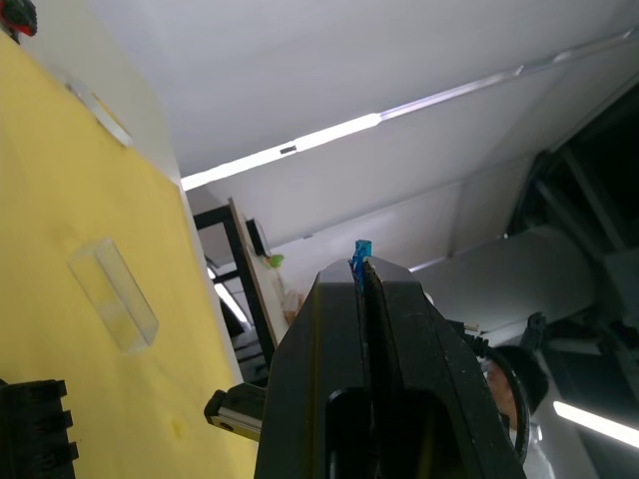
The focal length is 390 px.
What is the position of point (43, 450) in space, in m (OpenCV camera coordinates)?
(-0.112, 0.090, 0.160)

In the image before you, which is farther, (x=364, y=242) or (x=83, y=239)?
(x=83, y=239)

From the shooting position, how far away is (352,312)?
69mm

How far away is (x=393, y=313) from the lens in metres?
0.068

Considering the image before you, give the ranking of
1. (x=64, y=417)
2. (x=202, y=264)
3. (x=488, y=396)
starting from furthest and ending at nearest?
(x=202, y=264) → (x=64, y=417) → (x=488, y=396)

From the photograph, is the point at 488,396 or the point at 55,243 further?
the point at 55,243

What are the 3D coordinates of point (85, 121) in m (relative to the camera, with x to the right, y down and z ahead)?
(-0.241, -0.121, 0.410)

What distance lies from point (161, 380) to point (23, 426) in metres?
0.188

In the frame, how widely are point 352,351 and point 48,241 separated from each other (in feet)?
0.896

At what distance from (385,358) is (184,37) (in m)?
1.060

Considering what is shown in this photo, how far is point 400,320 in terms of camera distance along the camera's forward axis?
67 millimetres

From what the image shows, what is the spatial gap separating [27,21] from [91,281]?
0.813ft

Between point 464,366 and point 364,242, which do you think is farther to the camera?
point 364,242

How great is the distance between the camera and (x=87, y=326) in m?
0.263

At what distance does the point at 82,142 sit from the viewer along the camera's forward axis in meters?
0.384

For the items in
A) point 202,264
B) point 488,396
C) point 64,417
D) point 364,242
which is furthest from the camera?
point 202,264

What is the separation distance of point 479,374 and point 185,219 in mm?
642

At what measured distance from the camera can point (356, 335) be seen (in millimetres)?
64

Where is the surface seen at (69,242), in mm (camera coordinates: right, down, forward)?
(-178, 6, 283)

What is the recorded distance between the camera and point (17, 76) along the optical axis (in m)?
0.308

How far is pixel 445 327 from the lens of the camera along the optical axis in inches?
2.61

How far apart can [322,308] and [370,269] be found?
1.9 cm

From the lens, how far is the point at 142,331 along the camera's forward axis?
1.020 ft
